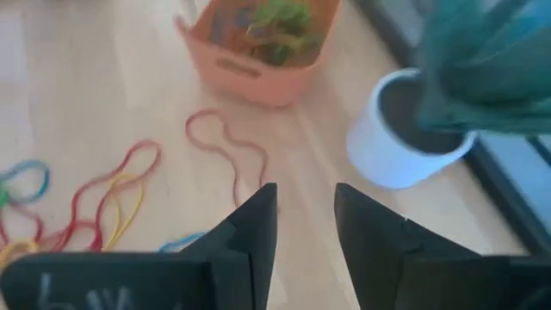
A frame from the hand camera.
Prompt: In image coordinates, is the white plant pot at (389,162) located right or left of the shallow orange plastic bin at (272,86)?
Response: right

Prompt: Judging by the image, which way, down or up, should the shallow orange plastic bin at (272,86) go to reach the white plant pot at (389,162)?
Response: down

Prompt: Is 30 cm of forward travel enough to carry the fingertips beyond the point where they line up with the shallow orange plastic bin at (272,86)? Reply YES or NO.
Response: YES

